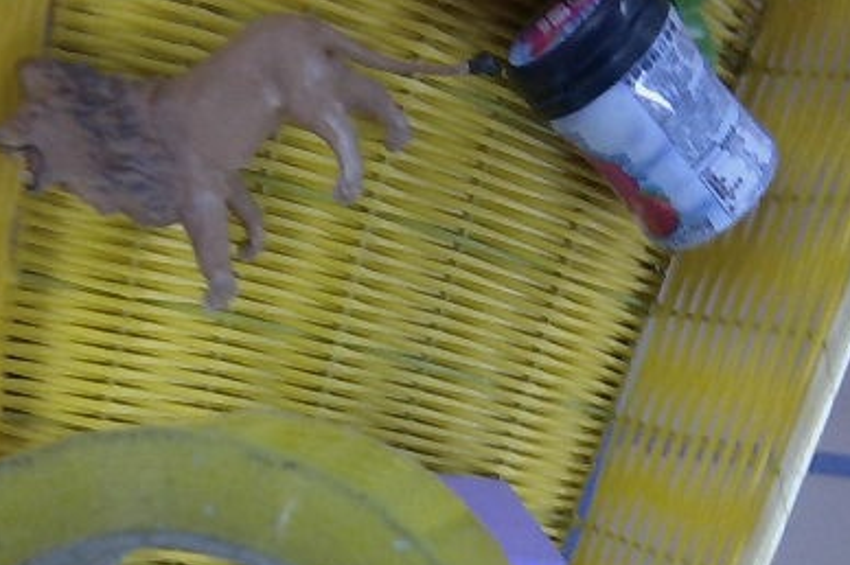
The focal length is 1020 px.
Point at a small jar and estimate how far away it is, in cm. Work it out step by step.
Position in the image: (610, 66)
Opposite edges: (560, 0), (729, 224)
Span in pixels = sqrt((729 - 560)^2 + (224 - 0)^2) = 281 px
Real span ≈ 8.8 cm
Distance from the camera = focal length * real span / span in pixels = 1020 * 8.8 / 281 = 31.9 cm
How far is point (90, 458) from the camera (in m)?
0.148
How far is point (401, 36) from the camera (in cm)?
31.9
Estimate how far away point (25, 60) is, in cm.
27.4
